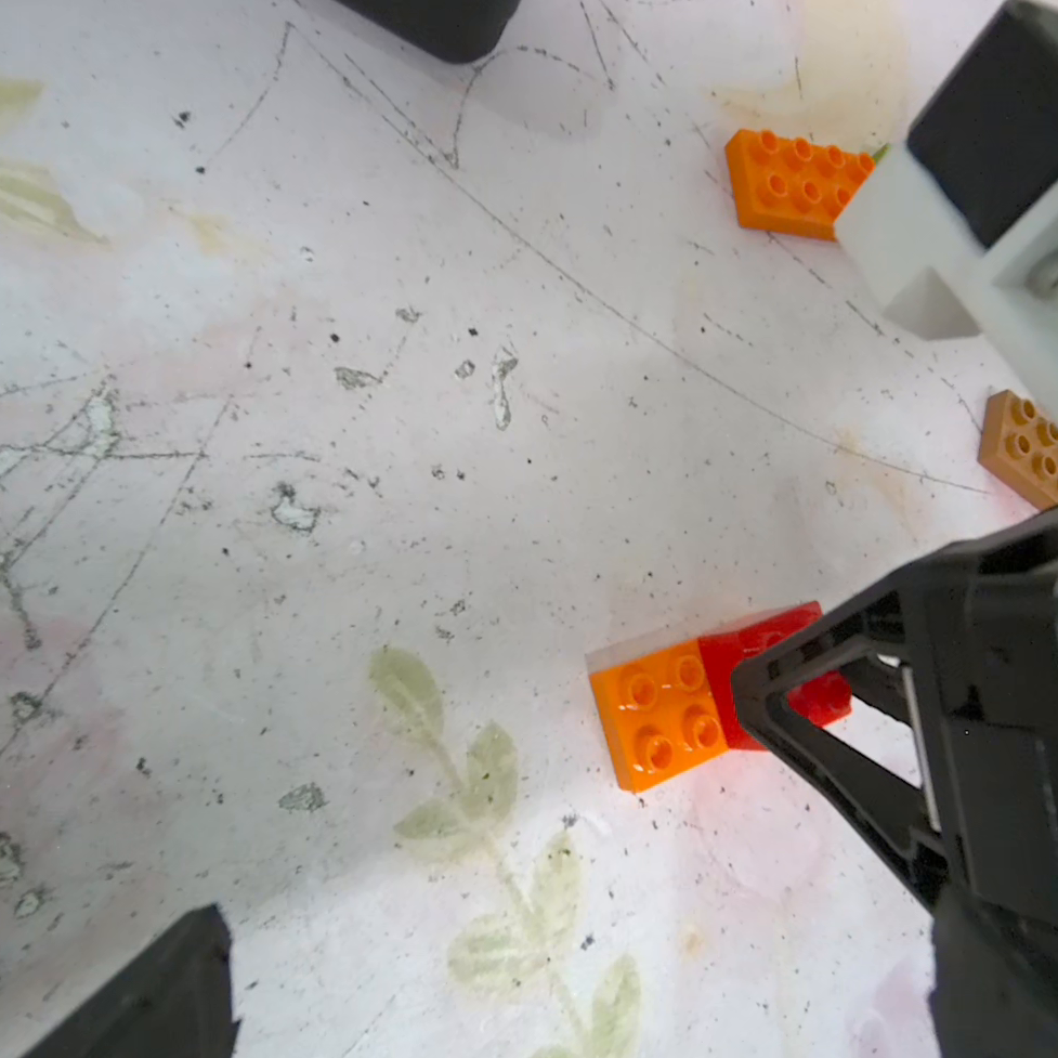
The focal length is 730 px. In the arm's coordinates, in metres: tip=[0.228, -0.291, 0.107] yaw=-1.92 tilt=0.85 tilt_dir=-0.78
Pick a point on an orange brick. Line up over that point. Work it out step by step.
Orange brick: pixel (792, 182)
Spot straight below the gripper: (419, 863)
Error right in the picture ≈ 0.122 m
Error up in the picture ≈ 0.215 m
Picture right, in the arm's axes = (cos(yaw), sin(yaw)) = (cos(-1.92), sin(-1.92)) = (-0.342, -0.940)
Picture up, in the arm's axes = (-sin(yaw), cos(yaw)) = (0.940, -0.342)
Move = error right · picture right + error up · picture up = 0.122 · (-0.342, -0.940) + 0.215 · (0.940, -0.342) = (0.160, -0.188) m
Target = tip + move = (0.228, -0.291) + (0.160, -0.188) = (0.388, -0.479) m
Length of the move = √(0.160² + (-0.188)²) = 0.247 m
Lined up before moving (within 0.02 m)? 0.247 ≥ 0.02, so no
